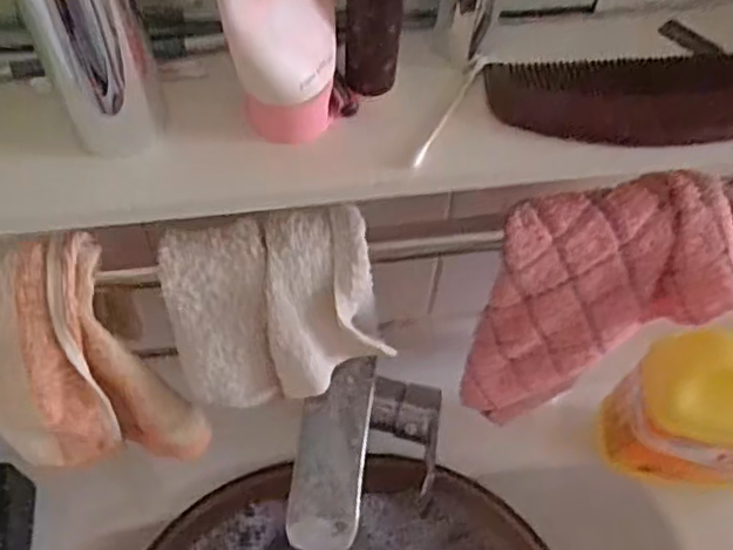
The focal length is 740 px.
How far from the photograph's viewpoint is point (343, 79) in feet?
1.05

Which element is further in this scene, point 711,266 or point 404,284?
point 404,284

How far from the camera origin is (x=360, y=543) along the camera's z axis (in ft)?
1.93

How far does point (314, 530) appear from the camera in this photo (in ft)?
1.29

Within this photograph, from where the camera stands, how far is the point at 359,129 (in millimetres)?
316

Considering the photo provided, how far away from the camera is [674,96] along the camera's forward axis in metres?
0.35

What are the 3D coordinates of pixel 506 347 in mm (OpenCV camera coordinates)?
(86, 45, 455)

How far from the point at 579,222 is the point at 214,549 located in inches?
15.17

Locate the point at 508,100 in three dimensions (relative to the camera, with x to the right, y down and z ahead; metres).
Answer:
(0.063, -0.078, 0.334)

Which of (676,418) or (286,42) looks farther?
(676,418)

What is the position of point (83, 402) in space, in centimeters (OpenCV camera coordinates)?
(-15.6, 7.1, 40.6)

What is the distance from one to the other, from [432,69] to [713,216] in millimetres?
166

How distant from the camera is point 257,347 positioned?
393mm

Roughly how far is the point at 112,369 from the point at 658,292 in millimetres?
299

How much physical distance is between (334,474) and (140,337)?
0.569 feet

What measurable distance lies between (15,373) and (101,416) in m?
0.07

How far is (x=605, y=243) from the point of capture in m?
0.38

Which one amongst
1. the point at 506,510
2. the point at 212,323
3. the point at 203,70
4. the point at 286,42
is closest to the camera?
the point at 286,42

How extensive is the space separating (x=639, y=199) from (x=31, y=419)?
345mm

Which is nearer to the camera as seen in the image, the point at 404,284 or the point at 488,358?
the point at 488,358

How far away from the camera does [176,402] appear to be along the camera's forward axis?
0.44 metres

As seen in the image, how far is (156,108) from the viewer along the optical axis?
306 millimetres

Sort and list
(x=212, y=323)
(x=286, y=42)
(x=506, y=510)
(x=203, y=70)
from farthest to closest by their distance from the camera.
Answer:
(x=506, y=510) → (x=212, y=323) → (x=203, y=70) → (x=286, y=42)
